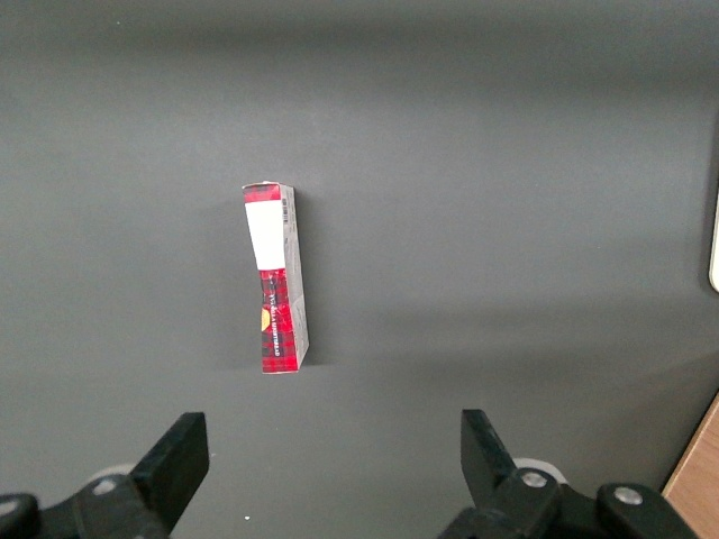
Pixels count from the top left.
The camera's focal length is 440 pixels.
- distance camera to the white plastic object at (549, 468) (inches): 23.8
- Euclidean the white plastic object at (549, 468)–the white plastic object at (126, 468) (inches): 23.5
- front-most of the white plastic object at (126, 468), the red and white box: red and white box
